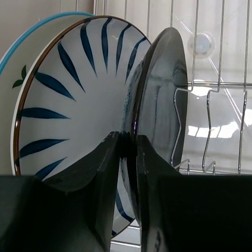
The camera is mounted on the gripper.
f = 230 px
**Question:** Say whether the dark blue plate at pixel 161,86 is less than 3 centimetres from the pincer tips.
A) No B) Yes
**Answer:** A)

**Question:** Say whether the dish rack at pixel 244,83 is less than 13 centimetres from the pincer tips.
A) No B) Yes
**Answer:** A)

